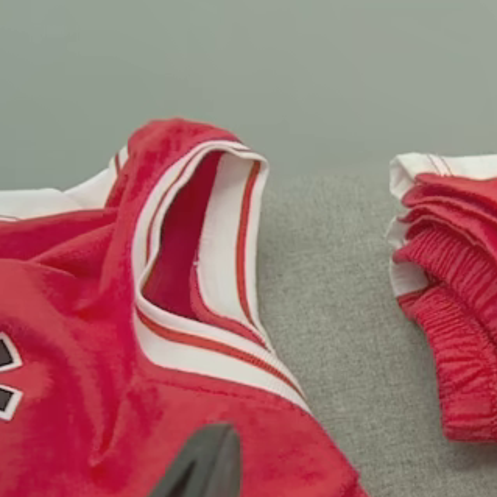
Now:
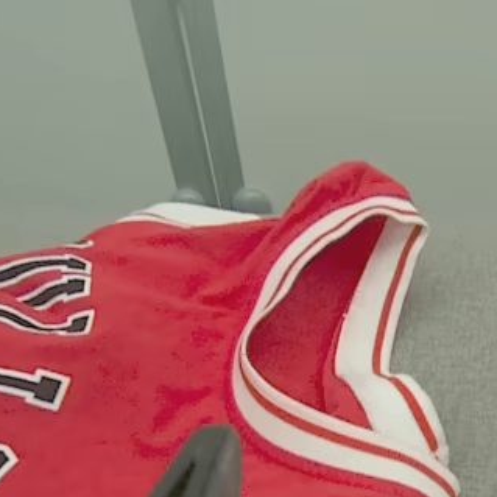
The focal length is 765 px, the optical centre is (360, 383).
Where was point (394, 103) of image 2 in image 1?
[56, 109]
